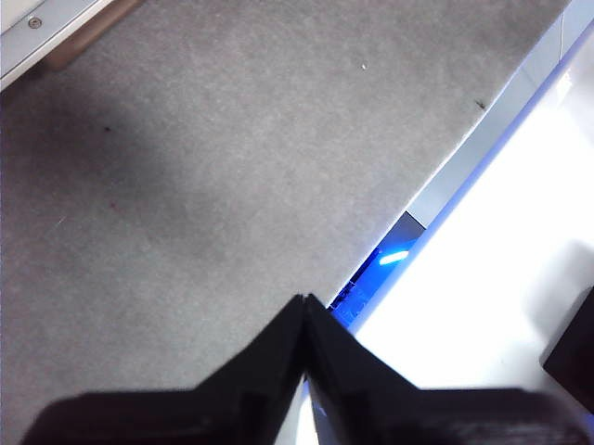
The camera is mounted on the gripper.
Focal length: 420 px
Q1. Depth of pixel (135, 75) from the viewer?
A1. Approximately 28.1 centimetres.

Q2. Depth of pixel (438, 328) from the viewer?
A2. Approximately 30.9 centimetres.

Q3. Depth of pixel (181, 176) from the viewer?
A3. Approximately 28.1 centimetres.

Q4. Depth of pixel (59, 165) from the viewer?
A4. Approximately 26.4 centimetres.

